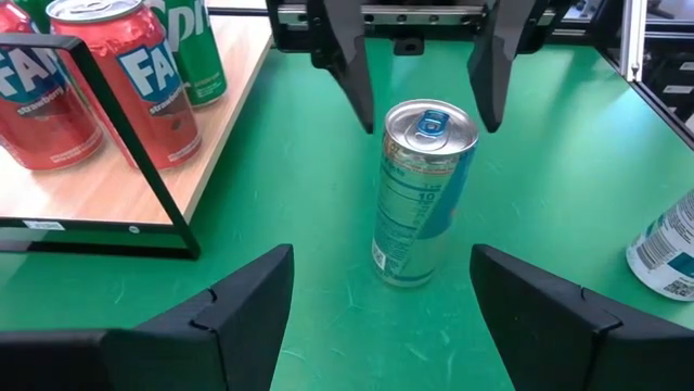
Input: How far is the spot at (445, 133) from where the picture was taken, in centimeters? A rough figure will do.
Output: 19cm
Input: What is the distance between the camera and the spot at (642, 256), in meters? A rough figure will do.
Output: 0.28m
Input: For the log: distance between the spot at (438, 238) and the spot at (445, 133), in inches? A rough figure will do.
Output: 3in
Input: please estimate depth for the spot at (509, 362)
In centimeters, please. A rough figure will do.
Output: 9cm
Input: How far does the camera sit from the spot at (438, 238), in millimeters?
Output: 234mm
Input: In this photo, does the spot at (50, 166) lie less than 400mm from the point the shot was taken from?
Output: yep
